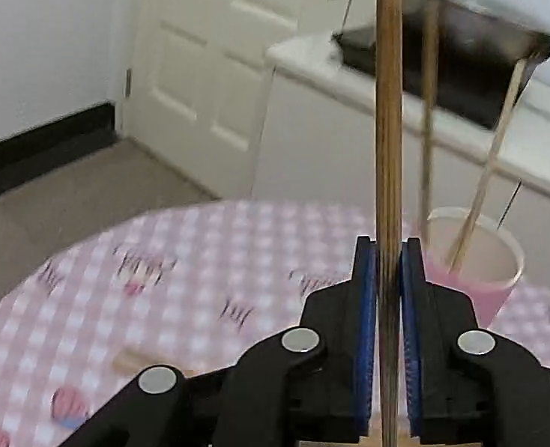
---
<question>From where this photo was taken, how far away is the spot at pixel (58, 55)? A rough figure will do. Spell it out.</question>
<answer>One hundred forty-one centimetres.</answer>
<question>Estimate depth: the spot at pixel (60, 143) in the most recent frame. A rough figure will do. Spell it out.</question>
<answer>One hundred sixty-one centimetres.</answer>
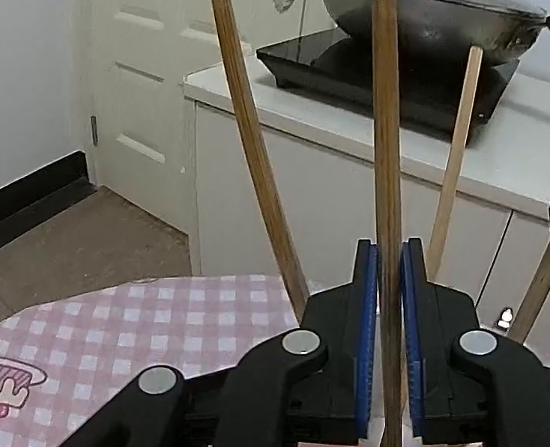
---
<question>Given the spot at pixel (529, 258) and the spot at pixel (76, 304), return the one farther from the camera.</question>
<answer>The spot at pixel (529, 258).</answer>
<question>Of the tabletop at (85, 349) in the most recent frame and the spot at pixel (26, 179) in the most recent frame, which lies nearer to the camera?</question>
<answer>The tabletop at (85, 349) in the most recent frame.</answer>
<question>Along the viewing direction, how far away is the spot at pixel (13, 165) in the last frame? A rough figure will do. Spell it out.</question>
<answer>One hundred forty-one centimetres.</answer>
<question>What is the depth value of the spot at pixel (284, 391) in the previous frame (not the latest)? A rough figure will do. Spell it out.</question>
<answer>Seven centimetres.</answer>
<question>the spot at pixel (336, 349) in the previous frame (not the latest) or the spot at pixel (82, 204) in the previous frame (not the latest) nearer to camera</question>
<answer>The spot at pixel (336, 349) in the previous frame (not the latest).</answer>
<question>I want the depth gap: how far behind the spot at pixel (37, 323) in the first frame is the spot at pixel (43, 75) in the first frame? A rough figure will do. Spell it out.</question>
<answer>One hundred ten centimetres.</answer>
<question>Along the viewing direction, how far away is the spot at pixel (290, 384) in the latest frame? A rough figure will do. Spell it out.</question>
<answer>Eight centimetres.</answer>
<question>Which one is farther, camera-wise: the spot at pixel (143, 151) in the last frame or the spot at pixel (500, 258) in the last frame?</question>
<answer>The spot at pixel (143, 151) in the last frame.</answer>
